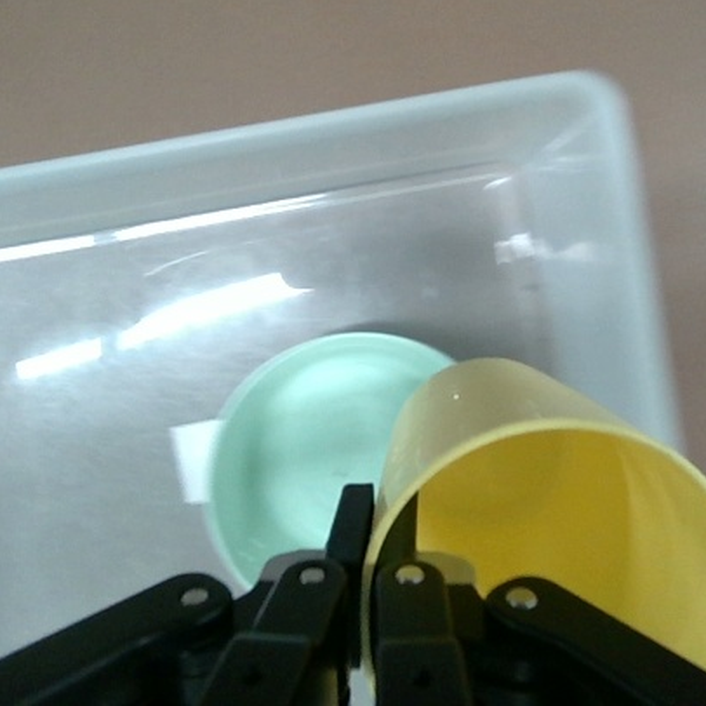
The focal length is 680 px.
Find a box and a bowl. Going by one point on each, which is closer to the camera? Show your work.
Box: pixel (623, 219), depth ~ 21.9 cm
Bowl: pixel (301, 454), depth ~ 31.1 cm
Compare the depths: 21.9 < 31.1
Closer to the camera: box
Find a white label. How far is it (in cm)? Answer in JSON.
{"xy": [188, 459], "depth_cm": 30.7}
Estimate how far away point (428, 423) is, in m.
0.160
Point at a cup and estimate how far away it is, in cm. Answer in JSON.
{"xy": [571, 532], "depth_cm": 19.9}
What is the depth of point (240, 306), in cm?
30.7
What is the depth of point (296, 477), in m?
0.311
